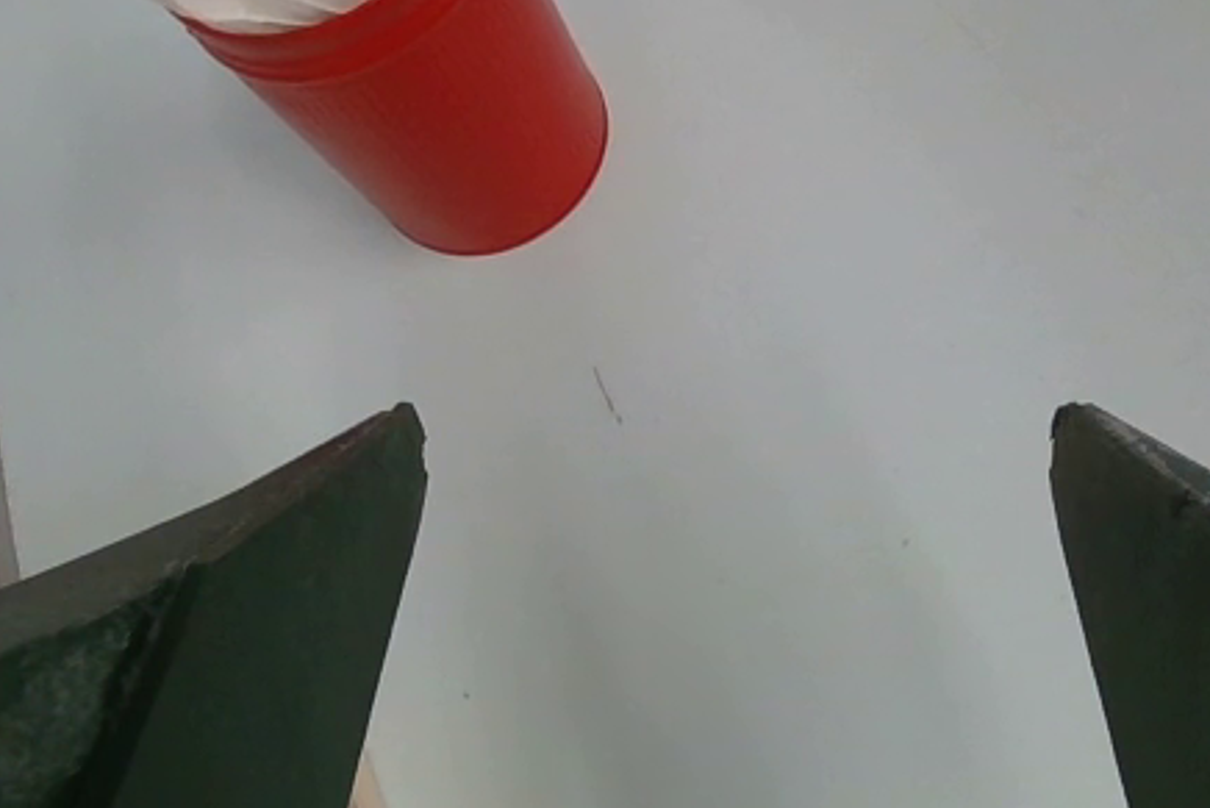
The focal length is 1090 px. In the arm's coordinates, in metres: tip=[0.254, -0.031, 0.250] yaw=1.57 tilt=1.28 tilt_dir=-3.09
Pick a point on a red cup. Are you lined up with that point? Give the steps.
Red cup: pixel (448, 93)
Spot straight below the gripper: (863, 629)
Offset right in the image ≈ -0.118 m
Offset up in the image ≈ 0.157 m
Image right, in the arm's axes = (cos(yaw), sin(yaw)) = (cos(1.57), sin(1.57)) = (0.001, 1.000)
Image up, in the arm's axes = (-sin(yaw), cos(yaw)) = (-1.000, 0.001)
Move = offset right × image right + offset up × image up = -0.118 × (0.001, 1.000) + 0.157 × (-1.000, 0.001) = (-0.157, -0.118) m
Goal = tip + move = (0.254, -0.031) + (-0.157, -0.118) = (0.097, -0.149) m
Distance to move = √((-0.157)² + (-0.118)²) = 0.196 m
Lined up (within 0.02 m)? 0.196 ≥ 0.02, so no
